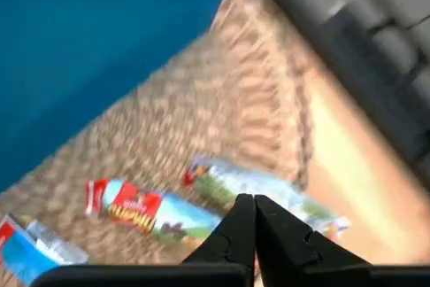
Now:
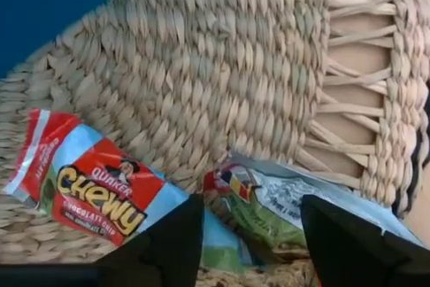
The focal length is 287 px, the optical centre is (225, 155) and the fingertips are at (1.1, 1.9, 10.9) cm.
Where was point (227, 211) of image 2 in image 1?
[198, 189]
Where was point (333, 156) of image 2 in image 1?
[256, 160]
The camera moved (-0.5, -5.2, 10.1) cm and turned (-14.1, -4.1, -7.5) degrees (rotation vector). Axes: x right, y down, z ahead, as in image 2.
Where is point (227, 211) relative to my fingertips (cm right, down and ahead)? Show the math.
Match in image 1: (198, 189)
Lens distortion: small
Without the rotation = (198, 189) rotated by (14.1, 4.1, 7.5) degrees = (219, 116)
Disparity in y = 116 - 211 = -95 px
Pixels from centre = 116 - 155 = -39 px
Depth = (focal length * move down - pixels from centre * move ahead) / disparity = (287 * (-5.2) - (-39) * 10.1) / (-95) = (-1492.4 - (-393.9)) / (-95) = -1098.5 / (-95) = 11.6 cm
Right of the camera = (x - centre x) * depth / focal length = (227 - 225) * 11.6 / 287 = 0.1 cm
Down from the camera = (y - centre y) * depth / focal length = (211 - 155) * 11.6 / 287 = 2.3 cm
From the fingertips = (right, down, depth) - fingertips = (0.1, 2.3, 11.6) - (1.1, 1.9, 10.9) = (-1.0, 0.4, 0.7) cm
Between the fingers? maybe
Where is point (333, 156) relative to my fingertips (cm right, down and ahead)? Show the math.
Match in image 1: (256, 160)
Lens distortion: small
Without the rotation = (256, 160) rotated by (14.1, 4.1, 7.5) degrees = (282, 94)
Disparity in y = 94 - 156 = -62 px
Pixels from centre = 94 - 155 = -61 px
Depth = (focal length * move down - pixels from centre * move ahead) / disparity = (287 * (-5.2) - (-61) * 10.1) / (-62) = (-1492.4 - (-616.1)) / (-62) = -876.3 / (-62) = 14.1 cm
Right of the camera = (x - centre x) * depth / focal length = (333 - 225) * 14.1 / 287 = 5.3 cm
Down from the camera = (y - centre y) * depth / focal length = (156 - 155) * 14.1 / 287 = 0.0 cm
From the fingertips = (right, down, depth) - fingertips = (5.3, 0.0, 14.1) - (1.1, 1.9, 10.9) = (4.2, -1.9, 3.2) cm
Between the fingers? no
